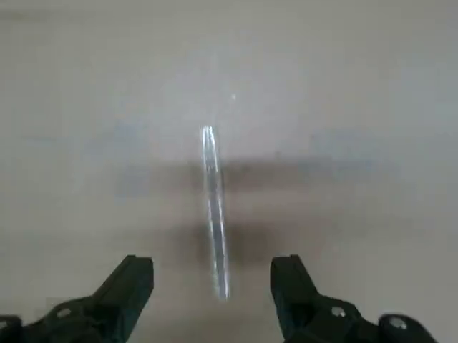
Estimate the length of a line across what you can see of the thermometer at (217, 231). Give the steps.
Physical size ~ 18.2 cm
Endpoints: (207, 126), (225, 299)
Size in the image = sqrt((225 - 207)**2 + (299 - 126)**2) = 174 px
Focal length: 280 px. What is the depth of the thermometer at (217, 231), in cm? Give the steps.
Depth = focal length * physical size / size in the image = 280 * 18.2 / 174 = 29.3 cm
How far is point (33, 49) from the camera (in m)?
0.264
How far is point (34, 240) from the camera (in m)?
0.284
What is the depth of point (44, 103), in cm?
27.0
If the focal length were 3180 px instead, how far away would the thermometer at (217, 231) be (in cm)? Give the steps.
Depth = focal length * physical size / size in the image = 3180 * 18.2 / 174 = 332.6 cm
